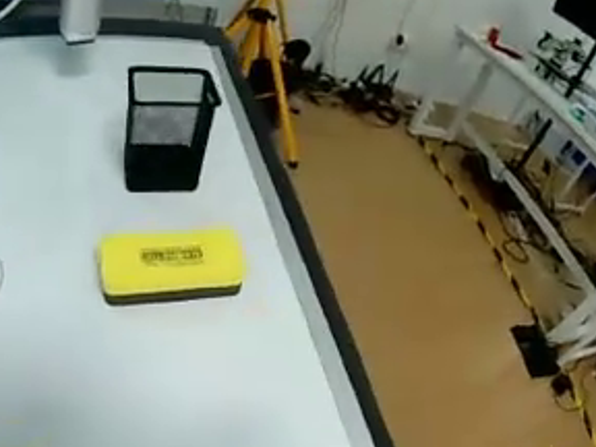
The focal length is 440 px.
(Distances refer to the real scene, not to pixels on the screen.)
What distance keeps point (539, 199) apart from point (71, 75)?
2715 millimetres

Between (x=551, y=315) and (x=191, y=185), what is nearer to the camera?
(x=191, y=185)

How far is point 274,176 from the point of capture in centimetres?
47.3

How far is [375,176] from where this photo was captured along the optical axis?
209.7 centimetres

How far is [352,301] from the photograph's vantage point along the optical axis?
57.68 inches

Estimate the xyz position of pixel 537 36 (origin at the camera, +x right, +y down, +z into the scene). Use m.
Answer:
(1.876, -1.544, 2.877)

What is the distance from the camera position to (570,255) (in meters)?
1.88

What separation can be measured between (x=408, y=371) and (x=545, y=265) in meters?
1.23

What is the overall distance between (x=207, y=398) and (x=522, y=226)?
2385mm

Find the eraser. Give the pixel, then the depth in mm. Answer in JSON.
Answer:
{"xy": [170, 265], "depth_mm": 309}

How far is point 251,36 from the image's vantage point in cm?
184.8

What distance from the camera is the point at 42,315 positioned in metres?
0.27

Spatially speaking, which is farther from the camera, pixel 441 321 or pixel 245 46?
pixel 245 46

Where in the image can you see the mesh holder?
(170,123)

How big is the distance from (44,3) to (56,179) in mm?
1897

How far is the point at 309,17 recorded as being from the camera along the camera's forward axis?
243.5 cm

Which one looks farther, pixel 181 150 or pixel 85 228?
pixel 181 150

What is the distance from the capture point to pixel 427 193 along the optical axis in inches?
84.18

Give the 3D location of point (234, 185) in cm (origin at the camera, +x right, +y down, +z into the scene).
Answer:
(-6.4, -4.0, 44.2)
